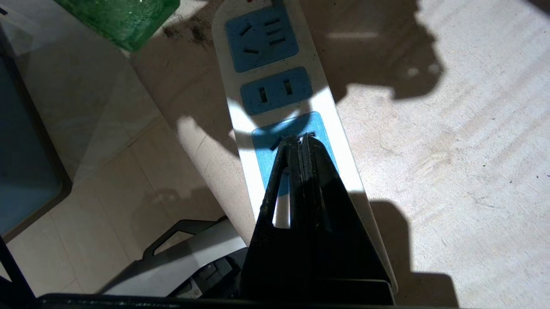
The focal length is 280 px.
Work out how far the spot at pixel column 236, row 39 is from the camera's viewpoint. About 14.4 centimetres.
How far does the spot at pixel column 498, row 45 sit from the spot at pixel column 291, row 60? Straight line: 9.7 centimetres.
what is distance between the spot at pixel column 286, row 89 and the spot at pixel column 462, row 23 ~9.2 centimetres
What depth would a depth sensor at the camera report for the spot at pixel column 283, row 109? Roughly 13.6 centimetres from the viewpoint.
What is the distance between the camera and the spot at pixel column 282, row 123? Looks like 13.6 centimetres.
How far does the camera sit from the spot at pixel column 498, row 45? 12.9 centimetres or so.
Quick check: how far is the spot at pixel column 282, row 123 from the spot at pixel column 236, row 39? Straight line: 5.1 centimetres.
depth from camera for the spot at pixel column 286, row 89 The camera is 13.7 centimetres from the spot at pixel column 286, row 89.
